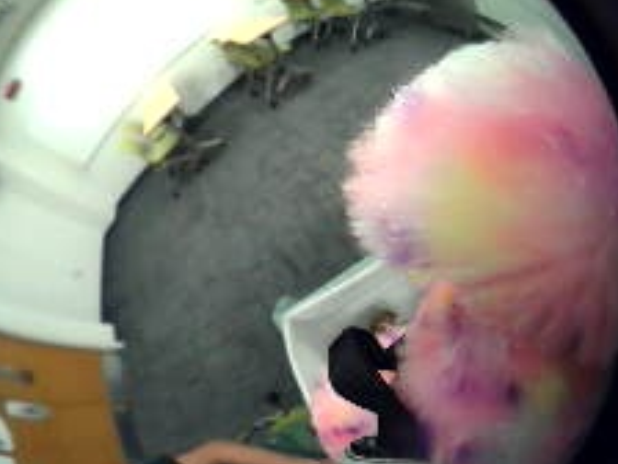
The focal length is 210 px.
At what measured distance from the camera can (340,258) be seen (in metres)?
1.268

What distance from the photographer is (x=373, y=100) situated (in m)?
1.631

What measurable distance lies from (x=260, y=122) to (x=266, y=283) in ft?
4.866

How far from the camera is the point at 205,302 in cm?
134.4

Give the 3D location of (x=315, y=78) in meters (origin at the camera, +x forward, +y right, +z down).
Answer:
(1.916, 0.179, -1.515)

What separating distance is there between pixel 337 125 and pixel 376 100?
1.364 ft

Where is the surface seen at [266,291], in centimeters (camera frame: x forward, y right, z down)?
(128.7, -24.6, 36.8)

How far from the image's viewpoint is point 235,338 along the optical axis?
3.975 feet

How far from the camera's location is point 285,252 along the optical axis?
4.441ft

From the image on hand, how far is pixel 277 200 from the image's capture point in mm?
1510

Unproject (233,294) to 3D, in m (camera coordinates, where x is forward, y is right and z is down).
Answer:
(1.324, -0.476, 0.419)

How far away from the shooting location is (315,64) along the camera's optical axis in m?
2.011

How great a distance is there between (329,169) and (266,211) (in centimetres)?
52.7

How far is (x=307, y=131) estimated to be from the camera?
168.1 centimetres

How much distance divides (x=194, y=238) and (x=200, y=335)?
776 mm

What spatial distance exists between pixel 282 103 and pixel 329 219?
131.5 centimetres

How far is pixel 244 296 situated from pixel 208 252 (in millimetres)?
473

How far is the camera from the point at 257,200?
61.13 inches
